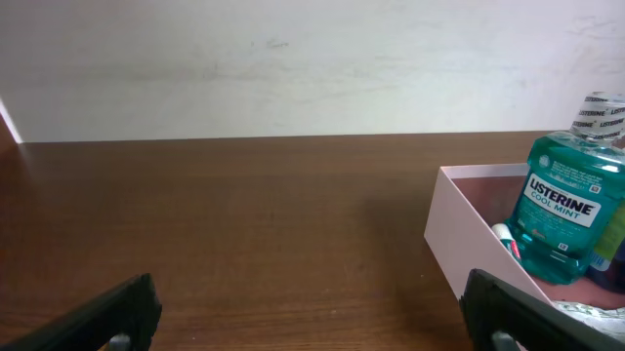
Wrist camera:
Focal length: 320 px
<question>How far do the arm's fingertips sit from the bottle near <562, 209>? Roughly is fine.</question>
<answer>I'd put it at 11 in.</answer>
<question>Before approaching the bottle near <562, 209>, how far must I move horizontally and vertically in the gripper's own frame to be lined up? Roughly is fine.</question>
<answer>The gripper should go 9 in right and 3 in down.</answer>
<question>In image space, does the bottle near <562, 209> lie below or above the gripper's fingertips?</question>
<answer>In the 2D image, the bottle near <562, 209> is above the gripper's fingertips.</answer>
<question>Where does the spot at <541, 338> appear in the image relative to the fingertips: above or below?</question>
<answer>The spot at <541, 338> appears below the fingertips in the image.</answer>
